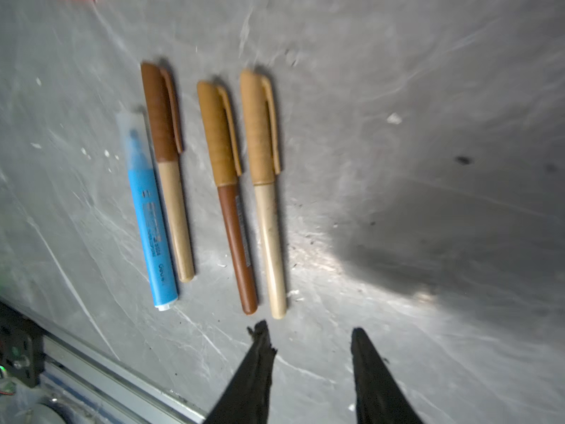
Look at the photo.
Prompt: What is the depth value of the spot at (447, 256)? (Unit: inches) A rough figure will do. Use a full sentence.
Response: The spot at (447, 256) appears at a camera distance of 5 in.

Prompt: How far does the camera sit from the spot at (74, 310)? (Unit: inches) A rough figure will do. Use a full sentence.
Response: From the lens, the spot at (74, 310) is about 10 in away.

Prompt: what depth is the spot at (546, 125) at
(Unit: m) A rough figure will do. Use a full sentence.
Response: The depth of the spot at (546, 125) is 0.09 m.

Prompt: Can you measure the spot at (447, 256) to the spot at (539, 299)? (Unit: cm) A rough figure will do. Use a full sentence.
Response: In the real scene, the spot at (447, 256) and the spot at (539, 299) are separated by 4 cm, point to point.

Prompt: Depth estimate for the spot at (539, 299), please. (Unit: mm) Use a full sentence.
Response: The camera sees the spot at (539, 299) at a depth of 102 mm.

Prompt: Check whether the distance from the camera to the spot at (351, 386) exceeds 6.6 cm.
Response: Yes.

